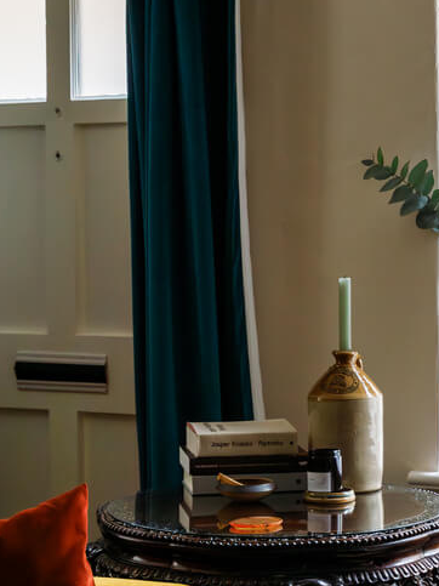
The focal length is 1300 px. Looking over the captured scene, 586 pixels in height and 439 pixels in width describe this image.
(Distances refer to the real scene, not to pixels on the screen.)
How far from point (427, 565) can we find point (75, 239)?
4.46ft

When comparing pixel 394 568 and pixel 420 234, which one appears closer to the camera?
pixel 394 568

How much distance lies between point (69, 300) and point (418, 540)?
4.27ft

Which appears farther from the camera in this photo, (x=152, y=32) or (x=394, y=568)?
(x=152, y=32)

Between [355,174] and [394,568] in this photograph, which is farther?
[355,174]

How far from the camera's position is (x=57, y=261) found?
3.27m

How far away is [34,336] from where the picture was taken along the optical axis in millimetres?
3309

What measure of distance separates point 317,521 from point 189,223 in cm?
82

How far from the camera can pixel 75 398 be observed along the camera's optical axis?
3.25 metres

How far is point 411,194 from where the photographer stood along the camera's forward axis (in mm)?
2672

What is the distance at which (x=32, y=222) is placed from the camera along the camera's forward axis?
3318 mm

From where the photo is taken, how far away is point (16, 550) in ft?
6.64

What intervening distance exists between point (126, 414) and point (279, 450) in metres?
0.82

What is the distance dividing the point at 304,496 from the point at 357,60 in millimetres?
983

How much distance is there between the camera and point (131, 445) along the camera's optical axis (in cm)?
320

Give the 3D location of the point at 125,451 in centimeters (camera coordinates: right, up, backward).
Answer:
(-23, -39, -321)

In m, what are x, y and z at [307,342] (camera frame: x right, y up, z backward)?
(0.19, -0.11, -2.88)

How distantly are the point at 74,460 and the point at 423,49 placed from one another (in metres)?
1.34

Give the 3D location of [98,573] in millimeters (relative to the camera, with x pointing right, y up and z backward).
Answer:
(-216, -504, -2383)

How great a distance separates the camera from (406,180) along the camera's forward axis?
2.71 meters

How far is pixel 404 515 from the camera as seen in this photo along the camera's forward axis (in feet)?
7.63
